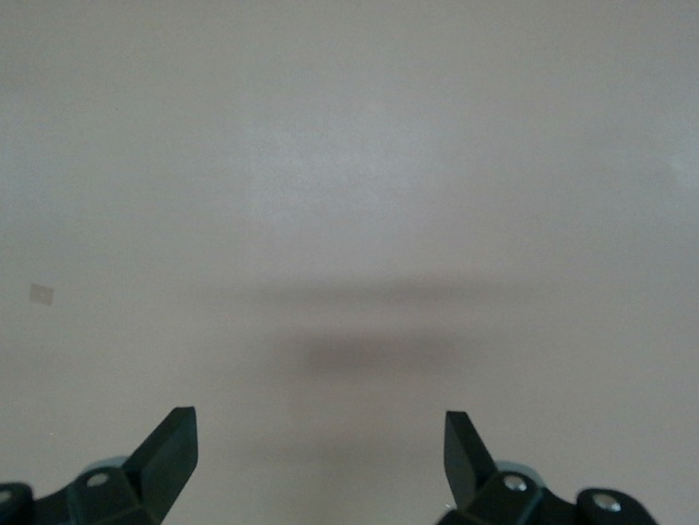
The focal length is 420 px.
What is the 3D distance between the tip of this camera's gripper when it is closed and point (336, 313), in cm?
39.3

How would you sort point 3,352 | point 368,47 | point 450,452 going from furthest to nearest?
point 3,352 → point 368,47 → point 450,452

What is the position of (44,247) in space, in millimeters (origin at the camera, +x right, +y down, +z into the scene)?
(-401, -21, 545)

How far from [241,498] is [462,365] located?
0.357 meters

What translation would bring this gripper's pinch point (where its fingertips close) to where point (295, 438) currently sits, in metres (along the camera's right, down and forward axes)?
(-0.067, 0.178, 0.412)

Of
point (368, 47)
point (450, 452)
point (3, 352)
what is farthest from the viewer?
point (3, 352)

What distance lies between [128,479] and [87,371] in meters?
0.547

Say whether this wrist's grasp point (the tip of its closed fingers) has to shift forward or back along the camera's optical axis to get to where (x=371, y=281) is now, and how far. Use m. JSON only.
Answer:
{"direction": "forward", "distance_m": 0.388}

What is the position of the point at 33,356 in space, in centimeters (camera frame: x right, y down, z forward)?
(-42.8, 12.3, 56.1)

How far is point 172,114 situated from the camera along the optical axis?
52.8 cm

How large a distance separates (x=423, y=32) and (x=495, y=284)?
331 mm

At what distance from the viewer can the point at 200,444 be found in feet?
1.890

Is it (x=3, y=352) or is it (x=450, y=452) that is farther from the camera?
(x=3, y=352)

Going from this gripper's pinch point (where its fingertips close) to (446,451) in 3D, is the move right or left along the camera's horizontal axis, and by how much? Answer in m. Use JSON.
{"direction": "right", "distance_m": 0.043}

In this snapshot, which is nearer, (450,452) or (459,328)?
(450,452)

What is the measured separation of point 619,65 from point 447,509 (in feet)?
2.062

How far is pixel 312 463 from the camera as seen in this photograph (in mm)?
580

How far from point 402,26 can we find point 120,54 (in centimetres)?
35.1

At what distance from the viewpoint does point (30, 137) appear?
0.530m

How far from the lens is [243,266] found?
21.61 inches

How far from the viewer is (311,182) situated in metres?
0.538

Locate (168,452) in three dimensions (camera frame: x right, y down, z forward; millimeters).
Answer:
(-56, 57, 127)

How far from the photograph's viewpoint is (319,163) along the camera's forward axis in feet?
1.757

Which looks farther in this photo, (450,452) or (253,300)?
(253,300)

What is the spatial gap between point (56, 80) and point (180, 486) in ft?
1.912

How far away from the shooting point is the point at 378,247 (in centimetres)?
54.8

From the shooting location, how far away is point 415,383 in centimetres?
56.8
